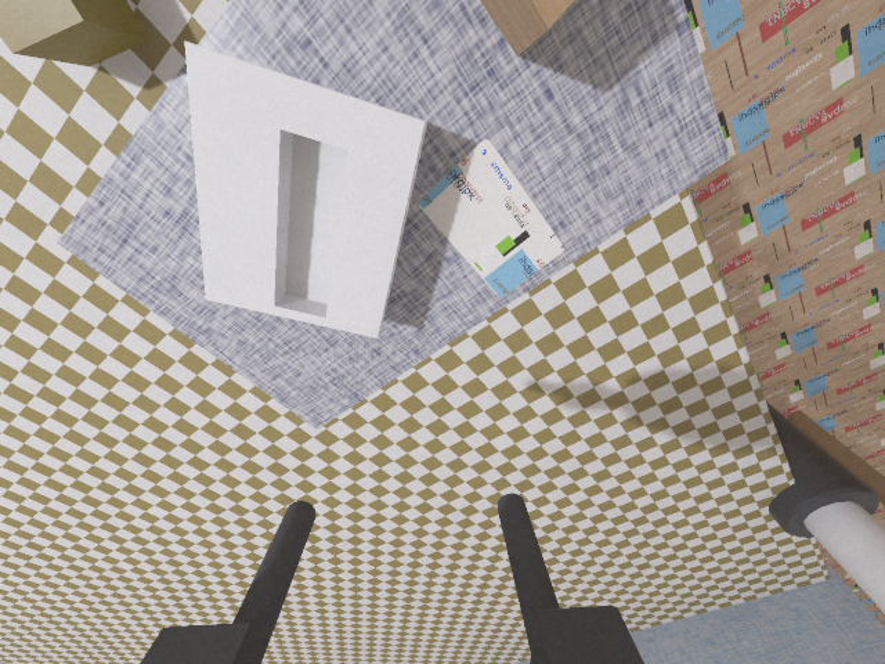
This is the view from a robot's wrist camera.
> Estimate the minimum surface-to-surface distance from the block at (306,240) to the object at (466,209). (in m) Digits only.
0.006
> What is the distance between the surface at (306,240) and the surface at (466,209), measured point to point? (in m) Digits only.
0.099
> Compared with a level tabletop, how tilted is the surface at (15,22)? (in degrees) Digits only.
0
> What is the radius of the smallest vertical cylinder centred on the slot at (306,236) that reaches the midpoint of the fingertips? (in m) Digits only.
0.092
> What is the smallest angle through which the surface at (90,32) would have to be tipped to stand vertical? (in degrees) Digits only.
0
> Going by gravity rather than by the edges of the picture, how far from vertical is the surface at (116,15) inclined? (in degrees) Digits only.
0
